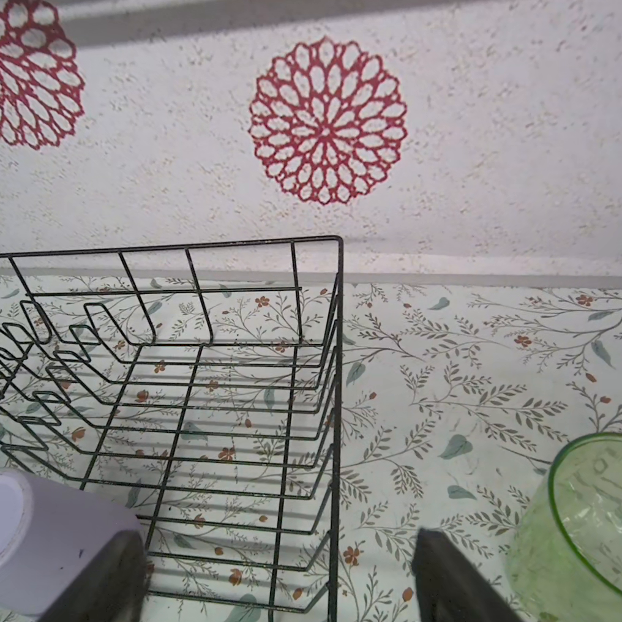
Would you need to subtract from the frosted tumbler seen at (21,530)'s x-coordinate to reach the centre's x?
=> no
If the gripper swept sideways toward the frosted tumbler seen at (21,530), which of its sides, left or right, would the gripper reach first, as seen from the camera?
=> right
